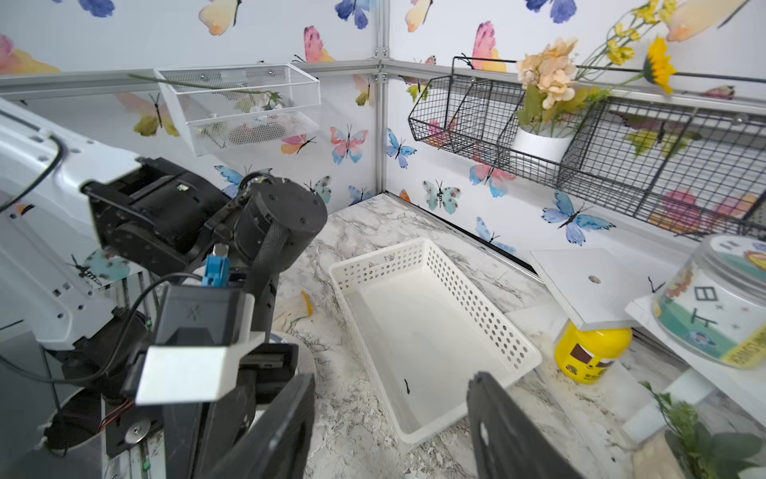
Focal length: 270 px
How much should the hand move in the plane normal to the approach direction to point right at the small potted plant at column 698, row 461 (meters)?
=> right by 0.35 meters; down by 0.25 meters
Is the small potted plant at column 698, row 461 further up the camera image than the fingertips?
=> no
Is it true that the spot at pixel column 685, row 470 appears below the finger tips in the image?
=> yes
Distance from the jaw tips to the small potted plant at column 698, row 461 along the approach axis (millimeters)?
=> 103 millimeters
